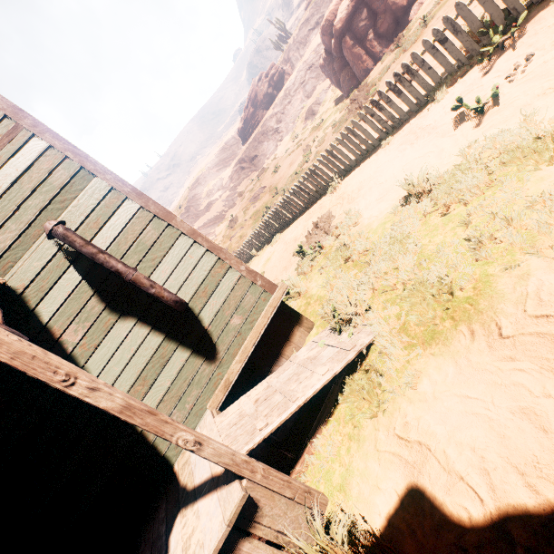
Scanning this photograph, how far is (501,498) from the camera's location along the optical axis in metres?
1.72

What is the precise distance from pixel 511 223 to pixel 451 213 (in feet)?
3.21

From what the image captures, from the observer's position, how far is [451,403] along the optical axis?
2292 mm

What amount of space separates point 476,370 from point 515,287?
760mm

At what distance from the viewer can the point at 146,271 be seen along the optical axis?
157 inches

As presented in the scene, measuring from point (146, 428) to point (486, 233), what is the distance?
11.8ft

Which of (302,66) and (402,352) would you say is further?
(302,66)

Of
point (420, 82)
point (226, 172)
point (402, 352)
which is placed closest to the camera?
point (402, 352)

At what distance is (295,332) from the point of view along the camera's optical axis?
4823 millimetres

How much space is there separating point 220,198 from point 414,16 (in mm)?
33768

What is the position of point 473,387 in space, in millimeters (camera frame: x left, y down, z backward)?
(-1487, 837, -2212)

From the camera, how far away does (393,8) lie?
17.8m

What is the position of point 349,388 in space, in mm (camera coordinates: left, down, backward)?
(-794, 1224, -3193)

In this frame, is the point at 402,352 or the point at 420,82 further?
the point at 420,82

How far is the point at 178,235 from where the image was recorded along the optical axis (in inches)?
165

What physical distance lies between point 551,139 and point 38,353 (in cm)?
492

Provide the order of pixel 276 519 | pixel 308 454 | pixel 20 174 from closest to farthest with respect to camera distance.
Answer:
pixel 276 519, pixel 308 454, pixel 20 174

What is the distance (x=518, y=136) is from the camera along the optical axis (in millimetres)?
3422

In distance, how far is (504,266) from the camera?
102 inches

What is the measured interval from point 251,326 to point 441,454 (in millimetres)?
2877

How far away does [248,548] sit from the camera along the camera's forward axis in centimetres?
235

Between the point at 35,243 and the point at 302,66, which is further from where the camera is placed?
the point at 302,66

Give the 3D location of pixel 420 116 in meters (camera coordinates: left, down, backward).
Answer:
(-3.25, -3.65, -6.64)
